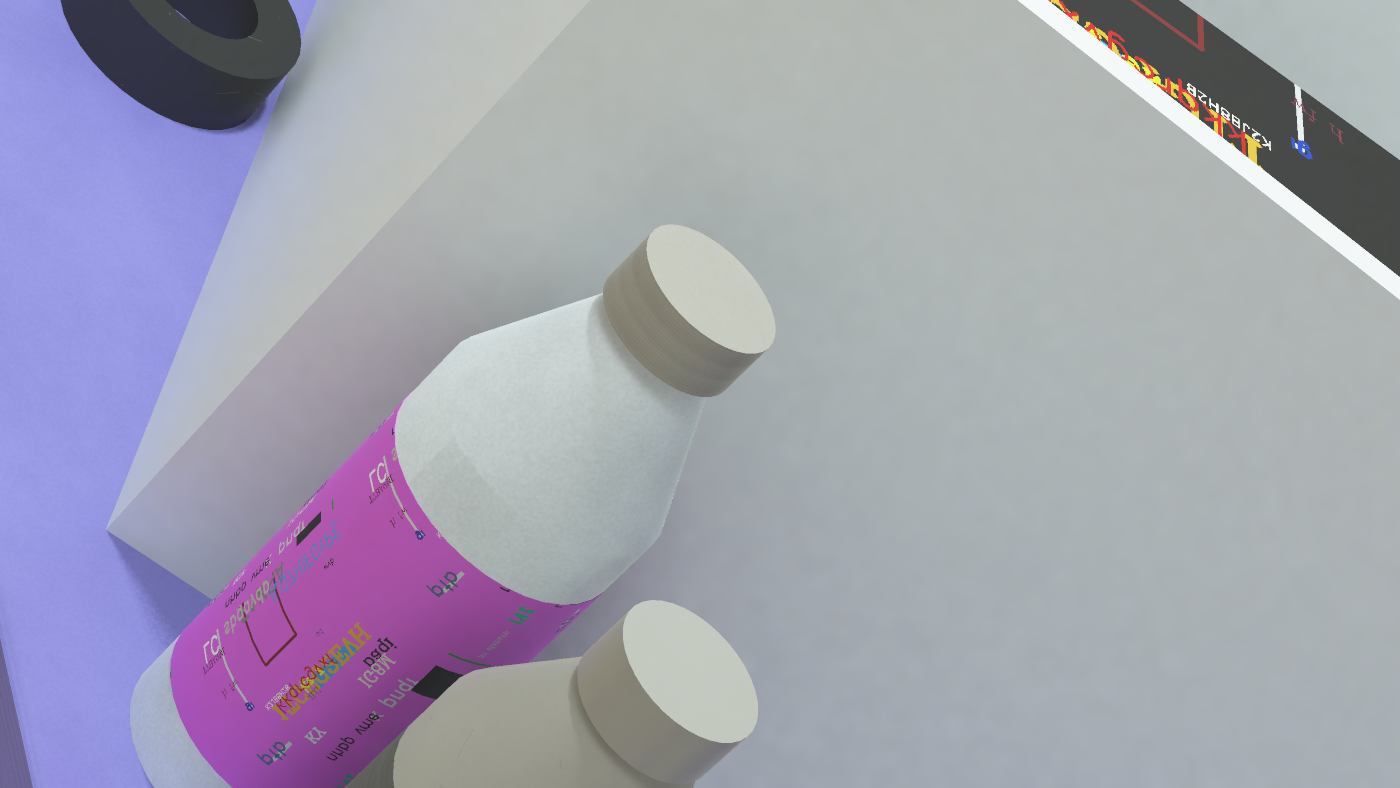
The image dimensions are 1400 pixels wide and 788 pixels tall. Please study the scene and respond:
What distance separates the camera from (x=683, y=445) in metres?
0.65

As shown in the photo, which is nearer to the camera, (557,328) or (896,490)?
(557,328)

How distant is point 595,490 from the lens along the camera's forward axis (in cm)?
64.2

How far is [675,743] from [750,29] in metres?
0.14

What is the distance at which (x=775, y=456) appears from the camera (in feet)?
2.32

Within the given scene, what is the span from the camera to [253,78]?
844mm

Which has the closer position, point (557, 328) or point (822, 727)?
point (557, 328)

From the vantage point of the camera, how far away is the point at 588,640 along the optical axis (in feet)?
2.42

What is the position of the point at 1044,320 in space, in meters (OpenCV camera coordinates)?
(0.067, -0.014, 0.682)

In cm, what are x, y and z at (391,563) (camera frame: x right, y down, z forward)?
(-5.7, 3.2, 65.5)

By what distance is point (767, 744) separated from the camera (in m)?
0.75

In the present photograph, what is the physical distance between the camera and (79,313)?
2.544 feet

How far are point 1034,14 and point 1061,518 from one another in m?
0.12

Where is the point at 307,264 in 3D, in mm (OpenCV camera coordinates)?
(-81, -27, 725)

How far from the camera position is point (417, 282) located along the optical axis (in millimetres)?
692

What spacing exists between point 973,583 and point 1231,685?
2.32 inches

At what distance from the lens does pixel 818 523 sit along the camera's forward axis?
0.71 m

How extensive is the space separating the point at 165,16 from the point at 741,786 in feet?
0.77

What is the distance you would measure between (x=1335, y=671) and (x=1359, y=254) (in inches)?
3.87

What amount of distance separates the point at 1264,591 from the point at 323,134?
0.24 m
